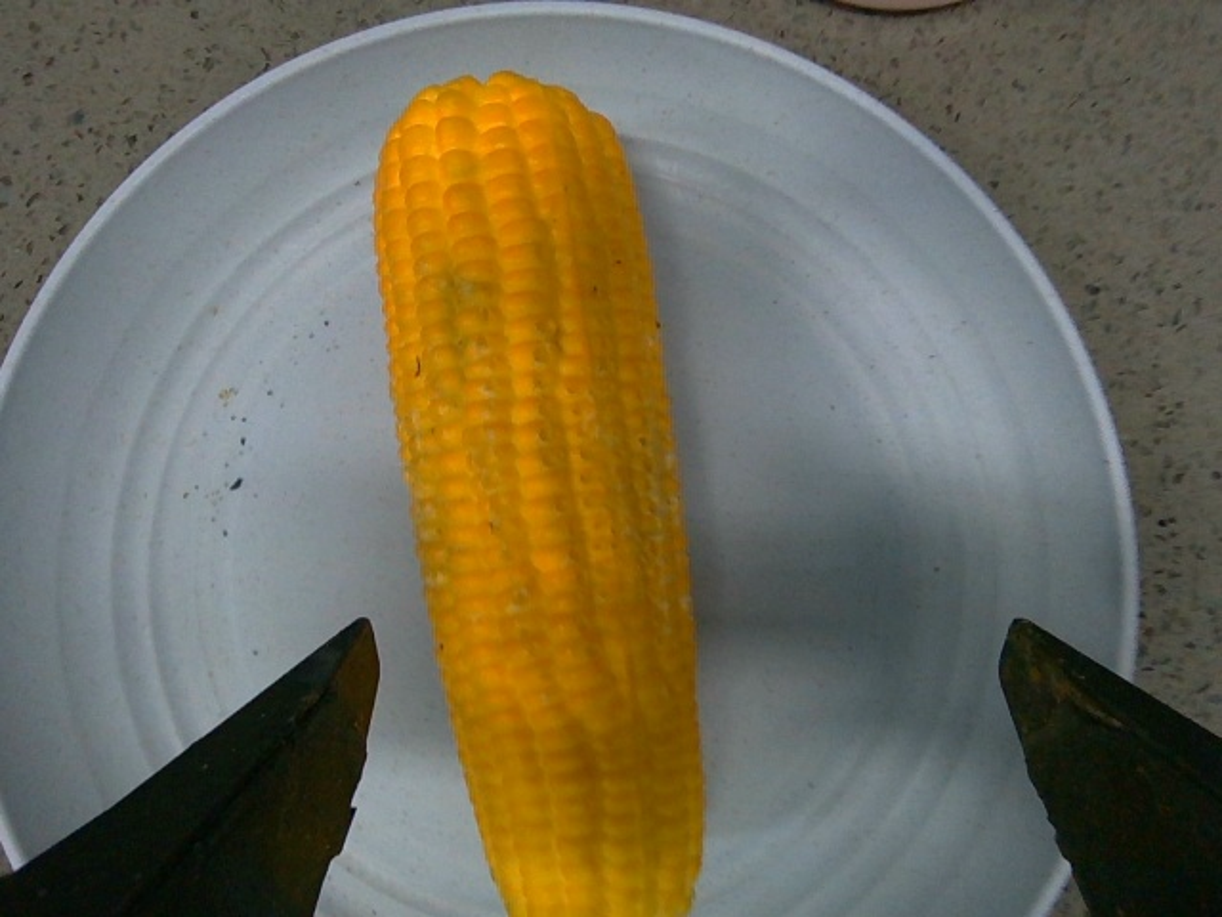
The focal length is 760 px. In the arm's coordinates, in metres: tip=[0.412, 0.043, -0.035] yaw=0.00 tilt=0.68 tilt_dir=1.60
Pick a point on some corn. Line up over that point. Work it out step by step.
Corn: at (537, 497)
Spot straight below the gripper: (662, 628)
Error right in the picture ≈ -0.021 m
Error up in the picture ≈ 0.020 m
Picture right, in the arm's axes = (cos(yaw), sin(yaw)) = (cos(0.00), sin(0.00)) = (1.000, 0.000)
Picture up, in the arm's axes = (-sin(yaw), cos(yaw)) = (0.000, 1.000)
Move = error right · picture right + error up · picture up = -0.021 · (1.000, 0.000) + 0.020 · (0.000, 1.000) = (-0.021, 0.020) m
Goal = tip + move = (0.412, 0.043) + (-0.021, 0.020) = (0.391, 0.063) m
Length of the move = √((-0.021)² + 0.020²) = 0.029 m
Lined up before moving (within 0.02 m)? 0.029 ≥ 0.02, so no
